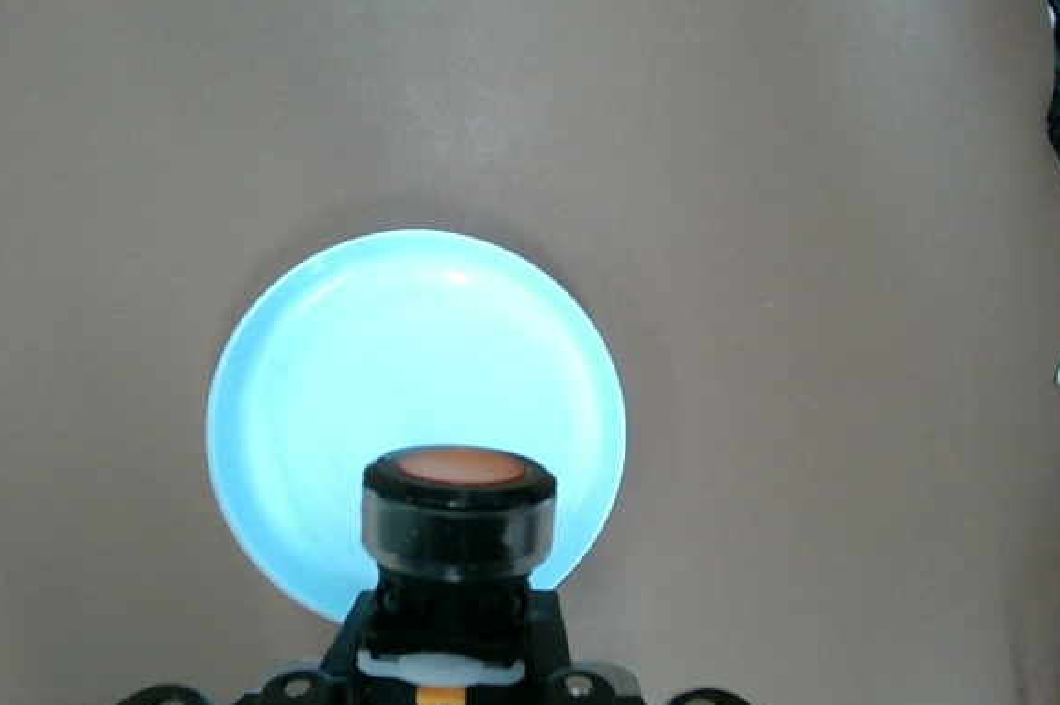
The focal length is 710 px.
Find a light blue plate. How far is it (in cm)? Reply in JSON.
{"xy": [406, 338], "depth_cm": 32.6}
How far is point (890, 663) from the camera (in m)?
0.370
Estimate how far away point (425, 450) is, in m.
0.144
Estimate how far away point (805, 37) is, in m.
0.320
